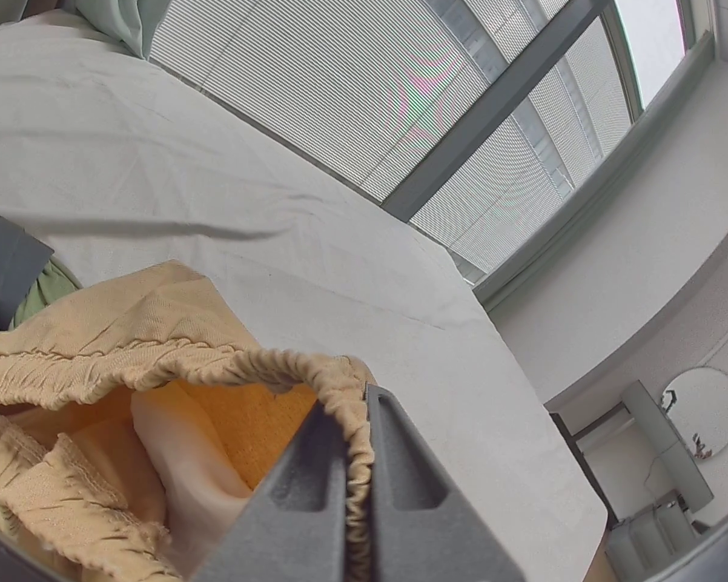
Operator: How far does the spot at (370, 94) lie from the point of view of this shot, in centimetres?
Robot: 110.1 centimetres
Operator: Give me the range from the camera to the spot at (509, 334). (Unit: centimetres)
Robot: 208.6 centimetres
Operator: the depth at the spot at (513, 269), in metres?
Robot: 1.974 metres
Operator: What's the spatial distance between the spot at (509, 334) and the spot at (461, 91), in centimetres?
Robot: 158.6 centimetres
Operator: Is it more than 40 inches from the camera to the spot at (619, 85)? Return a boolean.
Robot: true
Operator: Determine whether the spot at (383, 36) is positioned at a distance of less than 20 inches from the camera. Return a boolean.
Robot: false
